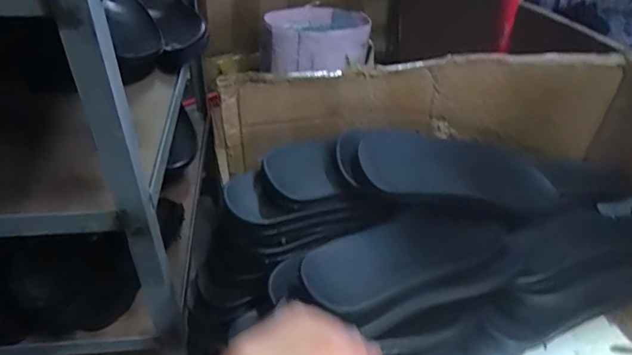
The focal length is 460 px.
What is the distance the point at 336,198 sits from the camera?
455 millimetres

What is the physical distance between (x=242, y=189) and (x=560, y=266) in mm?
330

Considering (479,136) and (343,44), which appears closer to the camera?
(479,136)

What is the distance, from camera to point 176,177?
34.82 inches

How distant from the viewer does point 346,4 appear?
1.11 meters

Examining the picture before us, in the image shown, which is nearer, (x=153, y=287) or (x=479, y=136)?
(x=153, y=287)

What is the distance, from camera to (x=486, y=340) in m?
0.47

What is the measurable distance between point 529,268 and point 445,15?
19.03 inches

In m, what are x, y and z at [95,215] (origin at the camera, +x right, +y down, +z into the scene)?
(-0.234, 0.041, 0.491)

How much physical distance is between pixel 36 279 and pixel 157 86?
0.34 m

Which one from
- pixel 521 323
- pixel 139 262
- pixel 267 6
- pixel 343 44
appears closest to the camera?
pixel 521 323

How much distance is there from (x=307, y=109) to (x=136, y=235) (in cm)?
24.2

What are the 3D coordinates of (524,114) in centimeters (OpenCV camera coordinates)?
(27.3, -8.2, 60.4)

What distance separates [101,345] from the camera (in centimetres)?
63.6

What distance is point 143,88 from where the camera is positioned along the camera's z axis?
0.77m

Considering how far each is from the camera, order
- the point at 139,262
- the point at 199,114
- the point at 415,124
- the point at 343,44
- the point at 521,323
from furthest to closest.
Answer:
the point at 199,114 > the point at 343,44 > the point at 415,124 > the point at 139,262 > the point at 521,323

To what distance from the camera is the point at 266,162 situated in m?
0.45

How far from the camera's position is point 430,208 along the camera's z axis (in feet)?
1.55

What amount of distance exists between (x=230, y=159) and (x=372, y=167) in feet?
0.60

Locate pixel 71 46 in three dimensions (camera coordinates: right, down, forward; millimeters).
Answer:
(-203, -109, 384)

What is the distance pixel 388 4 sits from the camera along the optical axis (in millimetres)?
1135

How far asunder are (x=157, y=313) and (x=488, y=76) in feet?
1.62

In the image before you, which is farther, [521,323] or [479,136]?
[479,136]
